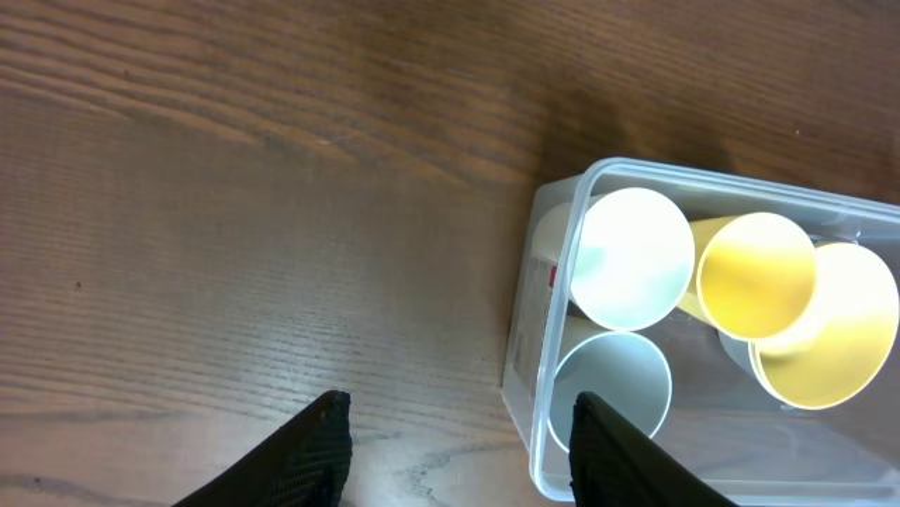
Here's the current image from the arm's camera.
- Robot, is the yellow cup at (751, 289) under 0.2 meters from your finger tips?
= no
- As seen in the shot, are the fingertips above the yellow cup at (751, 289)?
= no
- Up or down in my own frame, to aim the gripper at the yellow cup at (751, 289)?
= down
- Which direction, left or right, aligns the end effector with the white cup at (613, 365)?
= right
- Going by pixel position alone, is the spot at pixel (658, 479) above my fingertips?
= no
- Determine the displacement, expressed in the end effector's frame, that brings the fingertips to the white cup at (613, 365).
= 0.104 meters to the right, 0.124 meters down, 0.165 meters forward
